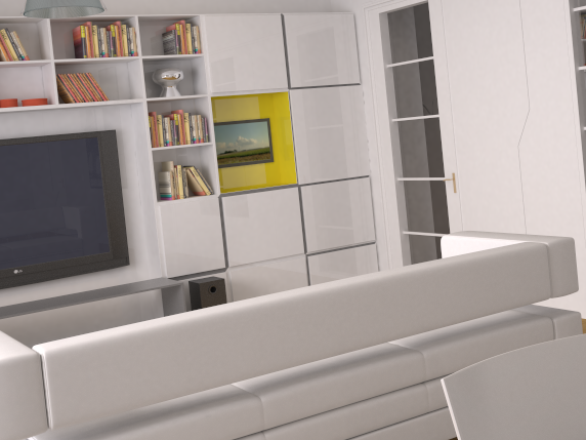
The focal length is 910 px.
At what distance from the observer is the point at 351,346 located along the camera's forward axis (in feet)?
11.7

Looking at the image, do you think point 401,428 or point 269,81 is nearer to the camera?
point 401,428

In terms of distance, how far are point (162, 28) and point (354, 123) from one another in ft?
6.12

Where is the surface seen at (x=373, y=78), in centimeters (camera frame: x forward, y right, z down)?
(789, 70, -124)

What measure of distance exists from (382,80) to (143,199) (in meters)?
2.25

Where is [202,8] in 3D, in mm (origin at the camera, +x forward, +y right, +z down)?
(7733, -773, -1800)

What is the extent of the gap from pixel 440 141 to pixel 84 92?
11.7ft

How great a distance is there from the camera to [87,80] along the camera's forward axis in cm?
697

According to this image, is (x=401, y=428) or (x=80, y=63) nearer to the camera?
(x=401, y=428)

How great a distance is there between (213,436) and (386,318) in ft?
2.69

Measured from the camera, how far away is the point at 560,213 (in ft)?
20.3

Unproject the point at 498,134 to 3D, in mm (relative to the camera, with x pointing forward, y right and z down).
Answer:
(6618, 1522, -628)

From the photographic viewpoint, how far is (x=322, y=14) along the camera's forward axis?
7856mm

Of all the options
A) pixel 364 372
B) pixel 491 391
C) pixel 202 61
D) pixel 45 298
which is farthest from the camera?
pixel 202 61

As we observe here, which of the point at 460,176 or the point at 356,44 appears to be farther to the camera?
the point at 356,44

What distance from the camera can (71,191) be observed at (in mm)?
7093

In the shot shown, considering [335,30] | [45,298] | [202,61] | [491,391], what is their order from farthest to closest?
[335,30] > [202,61] > [45,298] > [491,391]

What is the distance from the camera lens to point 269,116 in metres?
7.98

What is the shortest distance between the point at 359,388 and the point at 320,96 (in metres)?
4.61

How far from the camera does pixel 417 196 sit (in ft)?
27.0

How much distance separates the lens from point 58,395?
3.03 m

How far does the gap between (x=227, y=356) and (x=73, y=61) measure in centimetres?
416

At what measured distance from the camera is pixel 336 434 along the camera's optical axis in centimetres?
355
